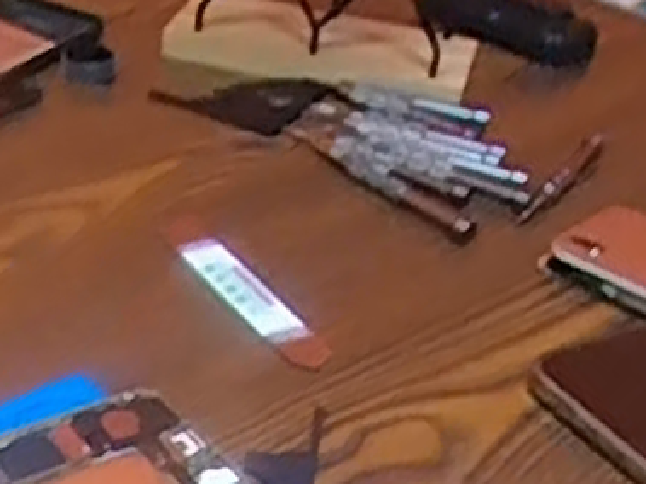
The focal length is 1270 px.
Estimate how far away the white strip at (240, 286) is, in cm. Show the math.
Endpoints: (173, 222), (321, 367)
Real size ≈ 8.6 cm
Size in pixels = √((321 - 173)² + (367 - 222)²) = 207 px
Depth = focal length × real size / size in pixels = 1270 × 8.6 / 207 = 52.8 cm
